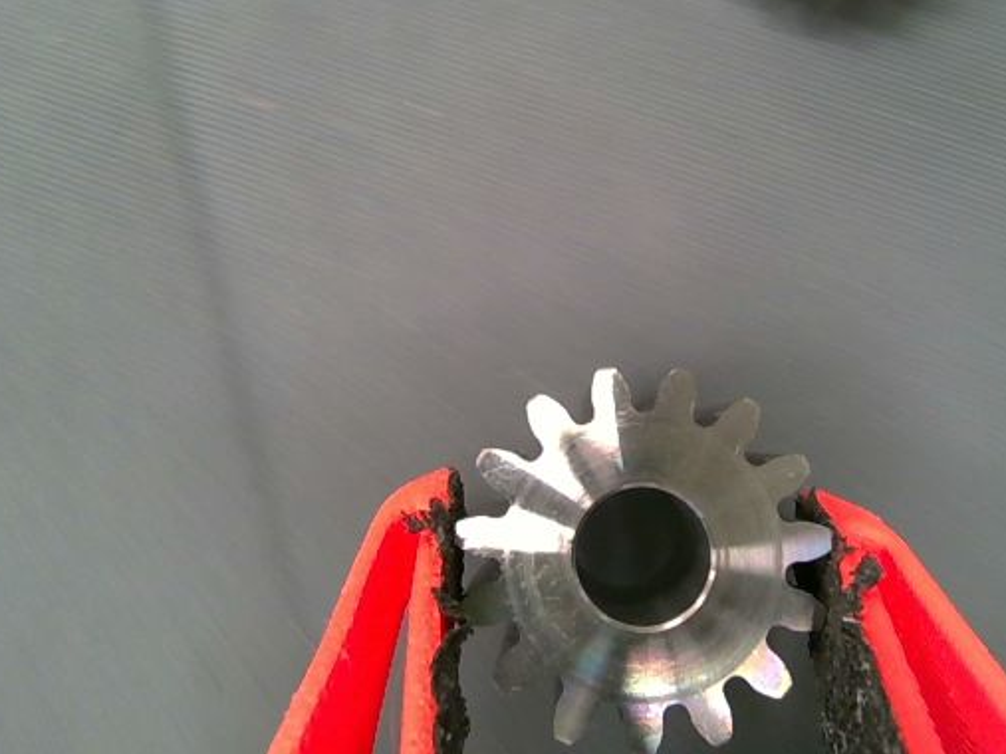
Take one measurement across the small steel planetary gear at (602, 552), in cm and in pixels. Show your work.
Real span ≈ 3.9 cm
Endpoints: (464, 520), (814, 602)
Apparent span = √((814 − 464)² + (602 − 520)²) = 359 px
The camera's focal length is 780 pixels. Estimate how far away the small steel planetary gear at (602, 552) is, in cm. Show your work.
Distance from the camera = focal length × real span ÷ apparent span = 780 × 3.9 ÷ 359 = 8.5 cm
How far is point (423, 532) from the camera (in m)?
0.084
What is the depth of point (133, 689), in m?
0.115
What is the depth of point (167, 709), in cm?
11.5
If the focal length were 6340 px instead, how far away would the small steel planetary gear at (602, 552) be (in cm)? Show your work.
Distance from the camera = focal length × real span ÷ apparent span = 6340 × 3.9 ÷ 359 = 68.9 cm
